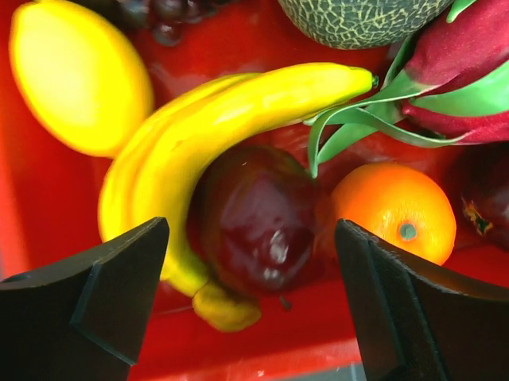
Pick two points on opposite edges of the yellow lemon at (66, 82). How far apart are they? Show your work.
Actual span ≈ 6.3 cm
Edges: (37, 118), (112, 26)
Span in pixels = √((112 − 37)² + (118 − 26)²) = 119 px
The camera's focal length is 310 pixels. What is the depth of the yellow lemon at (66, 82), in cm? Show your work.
Distance from the camera = focal length × actual span / span in pixels = 310 × 6.3 / 119 = 16.4 cm
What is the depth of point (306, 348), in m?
0.151
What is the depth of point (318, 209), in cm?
15.7
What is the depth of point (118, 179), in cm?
16.5
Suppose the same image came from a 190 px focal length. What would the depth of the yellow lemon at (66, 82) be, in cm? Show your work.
Distance from the camera = focal length × actual span / span in pixels = 190 × 6.3 / 119 = 10.1 cm
